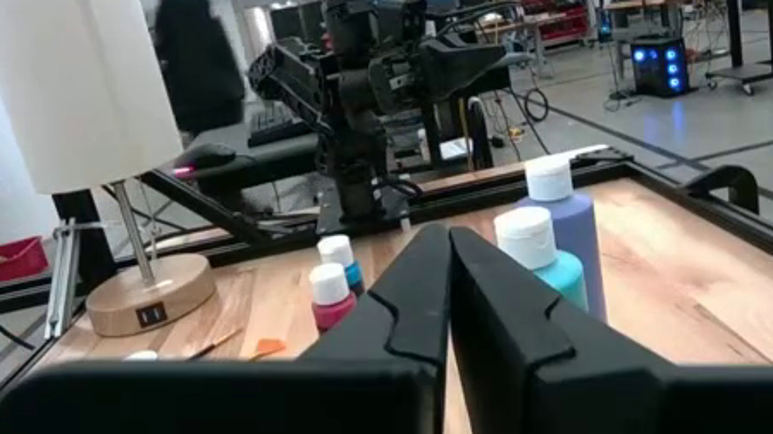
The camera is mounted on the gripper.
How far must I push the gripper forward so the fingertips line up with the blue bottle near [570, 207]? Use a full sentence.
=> Measured along the approach axis, the fingertips are short of the blue bottle near [570, 207] by 210 millimeters.
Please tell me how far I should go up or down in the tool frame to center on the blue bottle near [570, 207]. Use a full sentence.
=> In the gripper's frame, the vertical correction needed to align with the blue bottle near [570, 207] is 95 millimeters down.
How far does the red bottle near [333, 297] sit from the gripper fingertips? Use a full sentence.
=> The distance from the fingertips to the red bottle near [333, 297] is 315 millimeters.
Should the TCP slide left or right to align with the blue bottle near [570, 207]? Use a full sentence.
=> To grasp the blue bottle near [570, 207], the jaws have to slide right.
